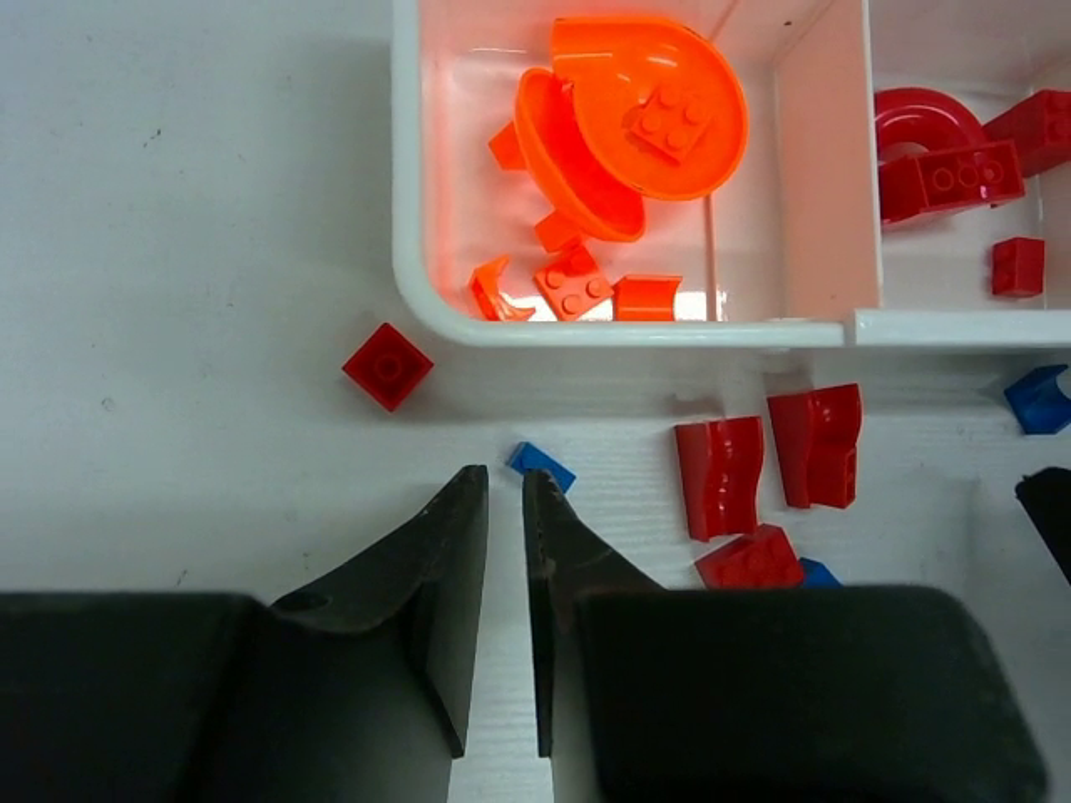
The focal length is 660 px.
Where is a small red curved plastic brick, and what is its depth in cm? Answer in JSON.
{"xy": [815, 422], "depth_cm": 17.3}
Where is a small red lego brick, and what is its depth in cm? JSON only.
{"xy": [389, 367], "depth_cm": 16.2}
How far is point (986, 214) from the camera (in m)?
0.199
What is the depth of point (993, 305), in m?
0.198
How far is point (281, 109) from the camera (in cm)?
16.9
